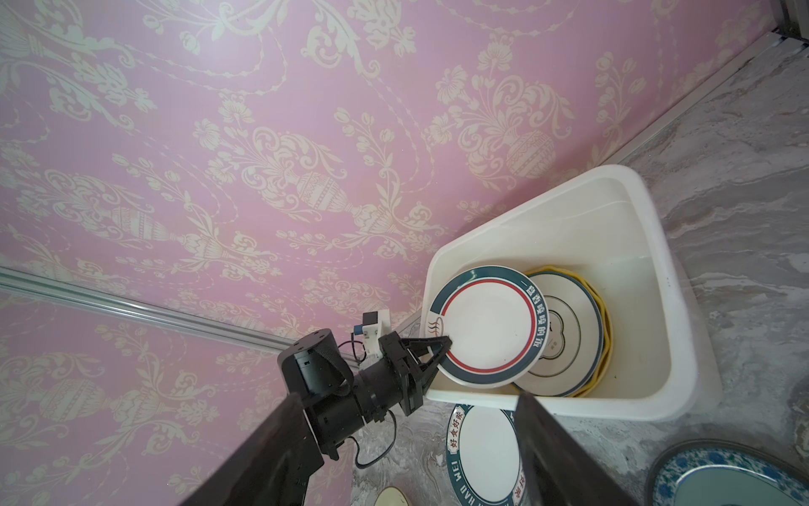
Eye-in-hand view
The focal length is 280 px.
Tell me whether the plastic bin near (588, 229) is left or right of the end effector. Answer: Going by the photo, right.
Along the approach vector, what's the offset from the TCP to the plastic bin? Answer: Roughly 28.9 centimeters.
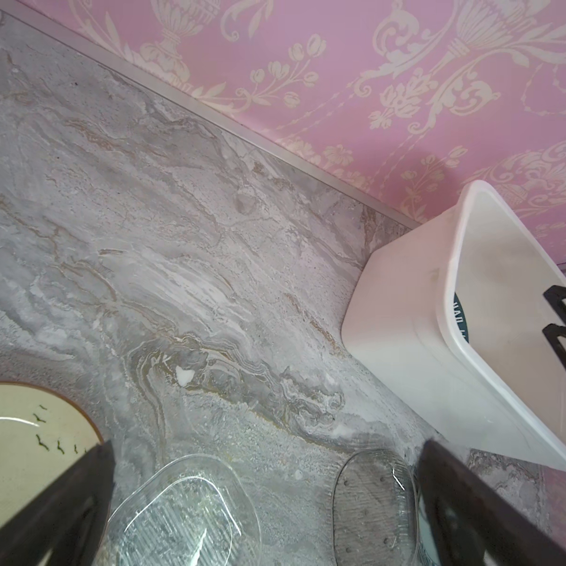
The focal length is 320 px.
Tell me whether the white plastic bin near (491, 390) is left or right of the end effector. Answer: Going by the photo, right.
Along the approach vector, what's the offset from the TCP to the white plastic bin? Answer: Roughly 16.7 centimeters.
